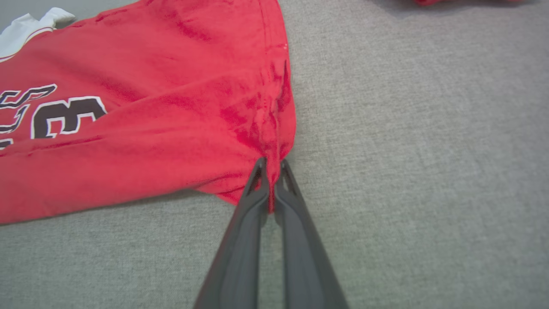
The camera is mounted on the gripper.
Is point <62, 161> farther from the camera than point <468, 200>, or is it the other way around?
point <62, 161>

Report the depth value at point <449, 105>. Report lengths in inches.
about 4.9in

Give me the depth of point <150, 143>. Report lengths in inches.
about 4.7in

